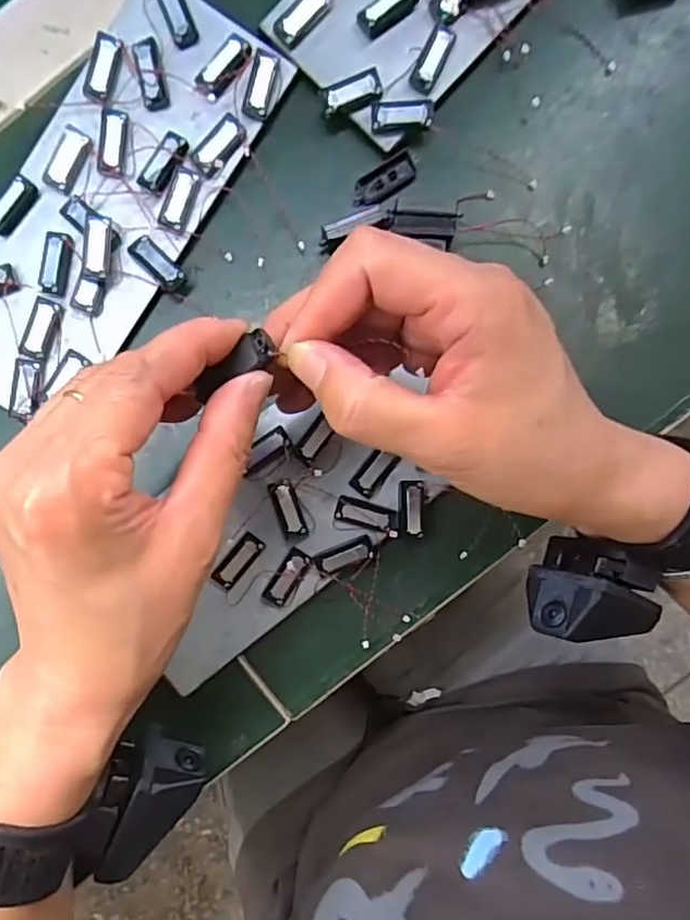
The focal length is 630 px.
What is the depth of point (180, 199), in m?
0.281
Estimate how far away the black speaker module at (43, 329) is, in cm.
28.5
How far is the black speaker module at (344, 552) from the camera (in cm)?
29.1
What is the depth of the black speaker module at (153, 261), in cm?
28.6
